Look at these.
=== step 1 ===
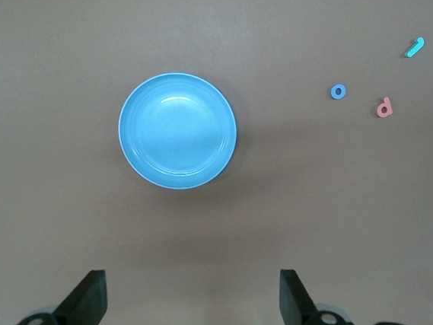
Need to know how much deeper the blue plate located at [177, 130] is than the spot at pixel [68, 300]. Depth-wise, the blue plate located at [177, 130] exceeds the spot at pixel [68, 300] by 0.395 m.
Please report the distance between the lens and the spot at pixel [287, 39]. The depth of the spot at pixel [287, 39] is 0.482 m.
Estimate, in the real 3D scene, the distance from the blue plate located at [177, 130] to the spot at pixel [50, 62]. The vector from the blue plate located at [177, 130] to the spot at pixel [50, 62] has a length of 0.237 m.
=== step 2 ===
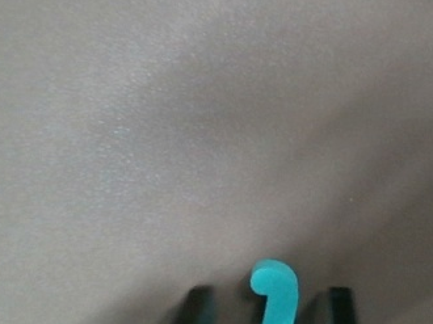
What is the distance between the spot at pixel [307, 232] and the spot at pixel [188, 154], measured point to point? The Euclidean distance from the spot at pixel [307, 232] to the spot at pixel [188, 154] measures 0.044 m.
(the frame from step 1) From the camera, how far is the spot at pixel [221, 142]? The spot at pixel [221, 142] appears at a camera distance of 0.514 m.
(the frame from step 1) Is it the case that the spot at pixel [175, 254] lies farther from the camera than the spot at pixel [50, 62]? yes
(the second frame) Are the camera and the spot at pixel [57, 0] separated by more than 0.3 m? no
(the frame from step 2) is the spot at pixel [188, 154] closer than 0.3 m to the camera yes
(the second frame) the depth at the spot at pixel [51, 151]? Measured from the camera, the spot at pixel [51, 151] is 0.164 m away.
